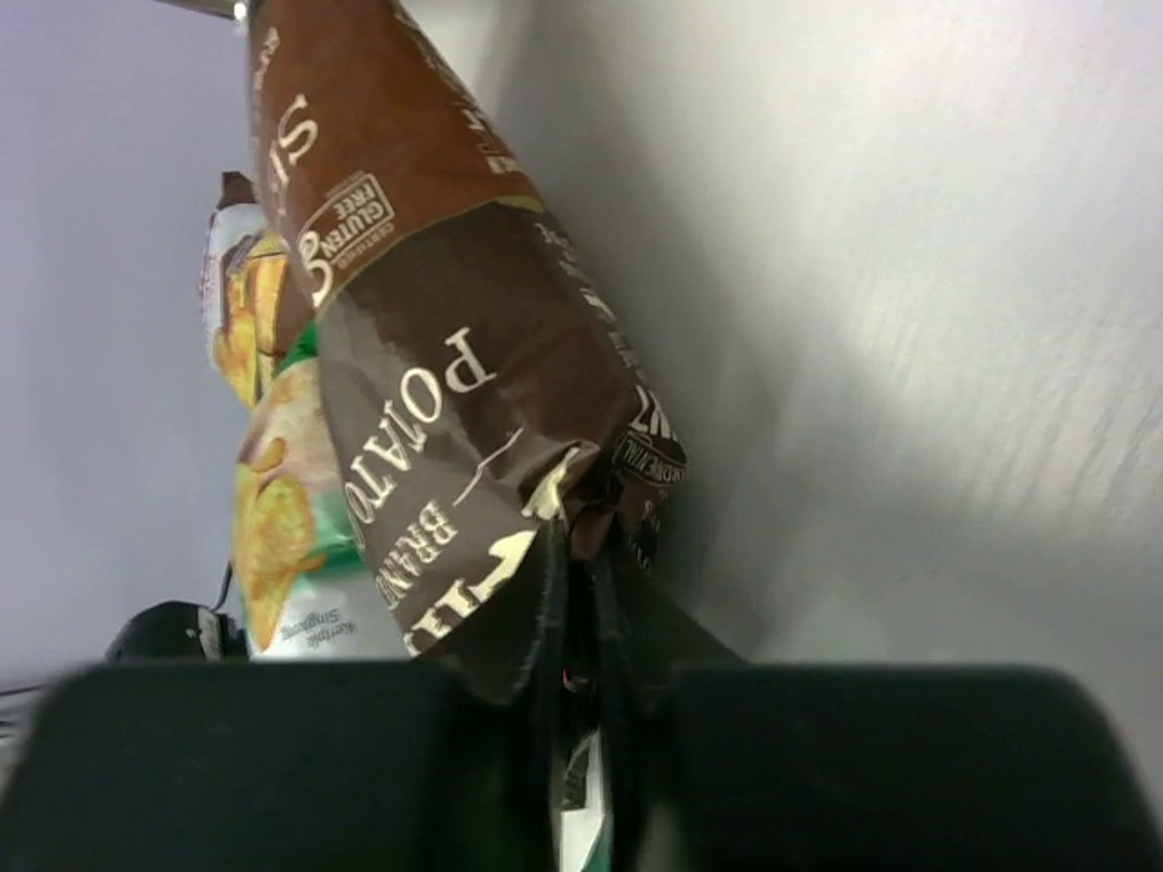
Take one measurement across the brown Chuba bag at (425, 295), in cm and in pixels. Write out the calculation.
True size ≈ 6.6 cm
Edge pixels: (319, 336), (568, 240)
Size in pixels = √((568 − 319)² + (336 − 240)²) = 267 px
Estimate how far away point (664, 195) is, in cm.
19.5
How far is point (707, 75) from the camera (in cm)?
17.9
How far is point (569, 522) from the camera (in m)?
0.13
